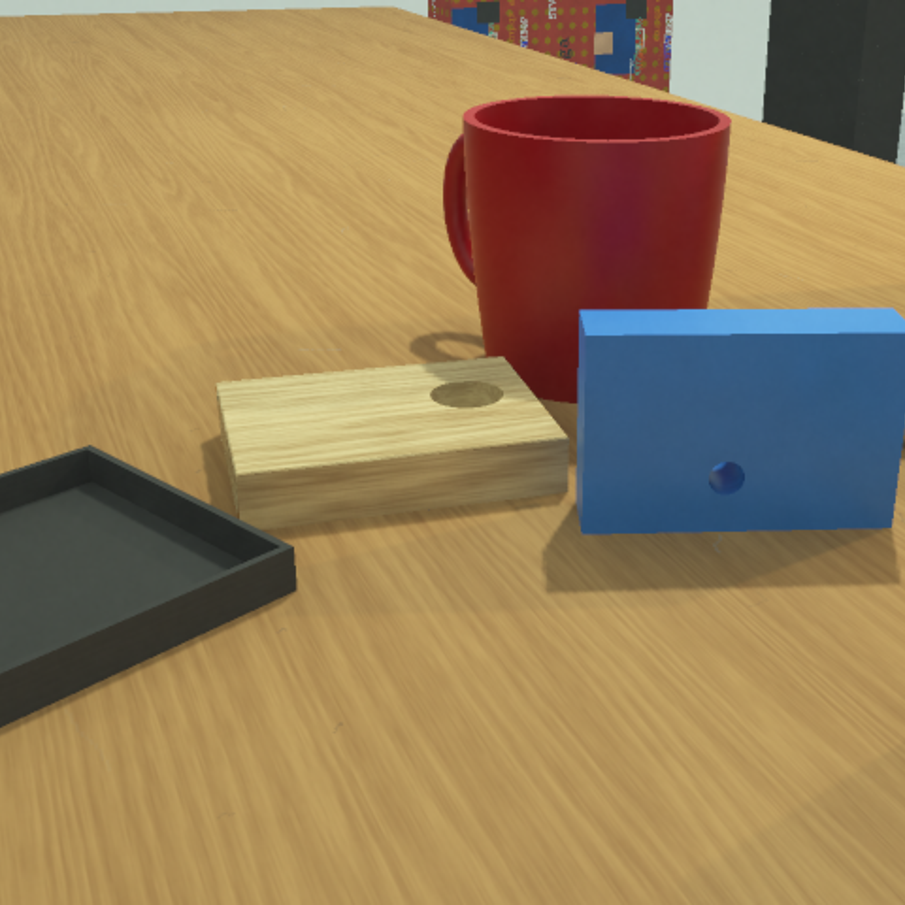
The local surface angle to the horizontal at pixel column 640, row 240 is 86°.
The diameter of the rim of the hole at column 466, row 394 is 1.0 inches.
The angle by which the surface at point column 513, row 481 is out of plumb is 0°.
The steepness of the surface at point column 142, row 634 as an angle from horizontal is 90°.
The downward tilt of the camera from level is 24°.
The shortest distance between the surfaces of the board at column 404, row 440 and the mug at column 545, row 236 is 0.4 inches.
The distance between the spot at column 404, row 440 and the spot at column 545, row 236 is 3.8 inches.
